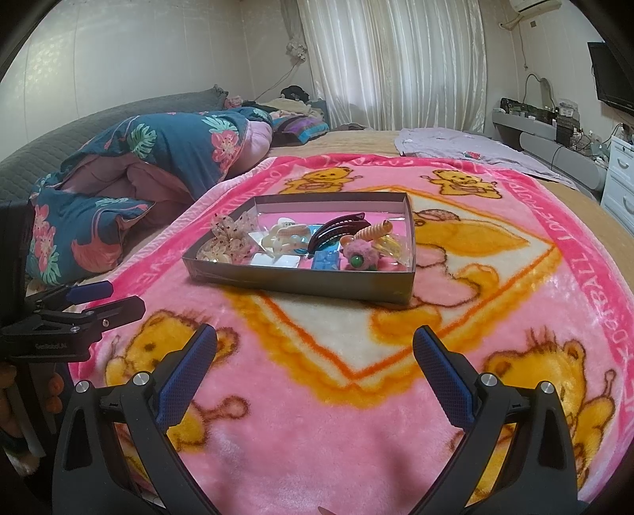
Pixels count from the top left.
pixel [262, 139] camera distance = 0.951 meters
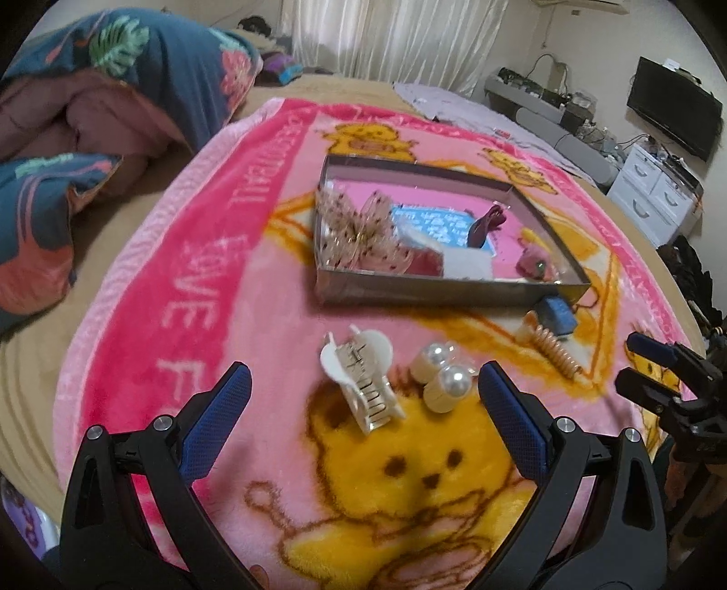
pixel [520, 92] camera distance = 1.771 meters
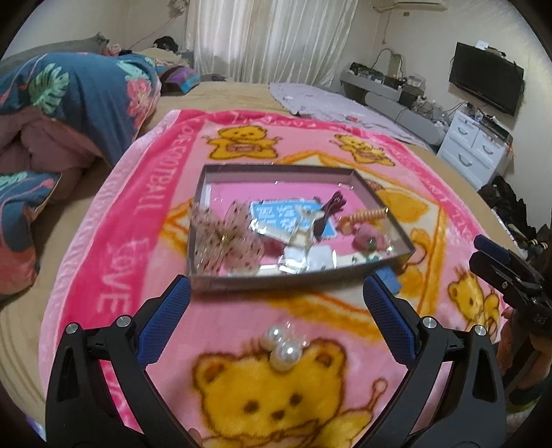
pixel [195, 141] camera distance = 0.493 meters
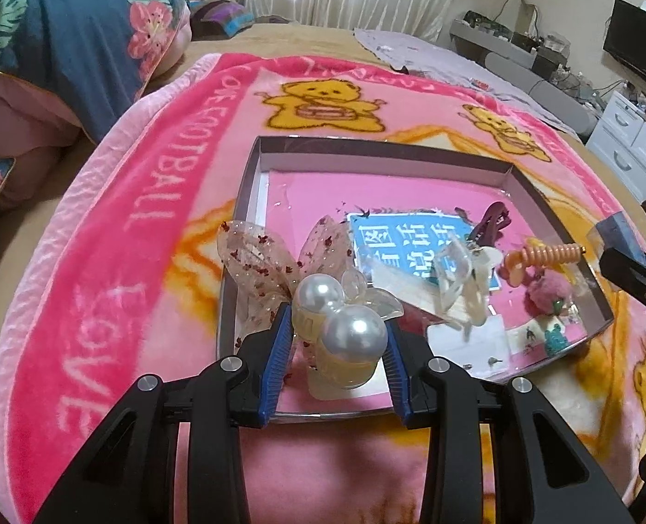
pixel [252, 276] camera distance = 0.147 meters
